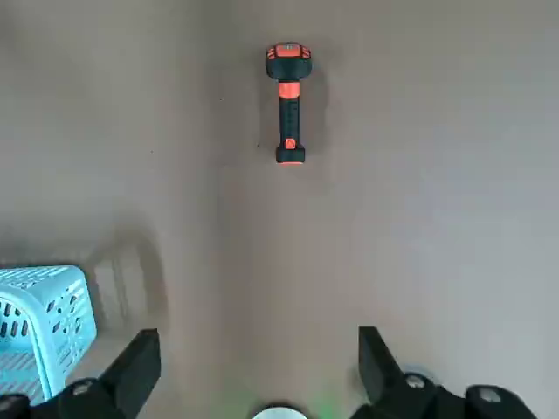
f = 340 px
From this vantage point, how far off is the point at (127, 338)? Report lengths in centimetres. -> 69.7
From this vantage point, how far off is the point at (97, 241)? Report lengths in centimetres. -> 64.8
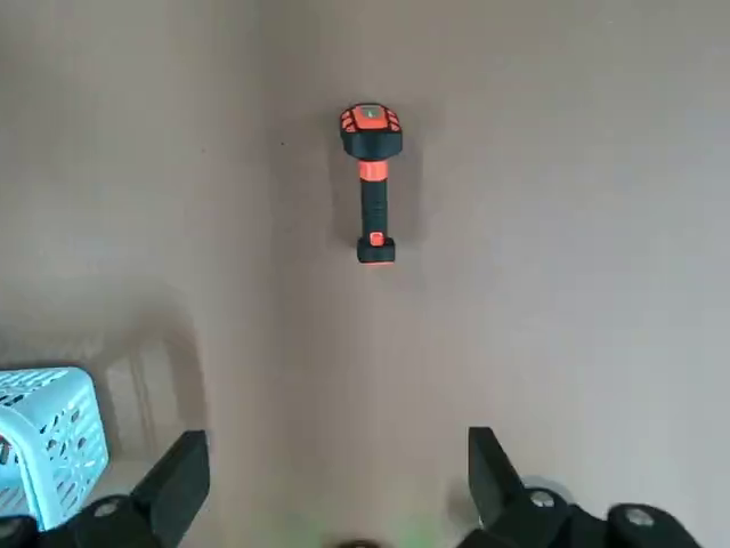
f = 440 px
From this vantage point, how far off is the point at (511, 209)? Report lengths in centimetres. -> 60.2
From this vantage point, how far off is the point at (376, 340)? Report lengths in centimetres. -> 64.0
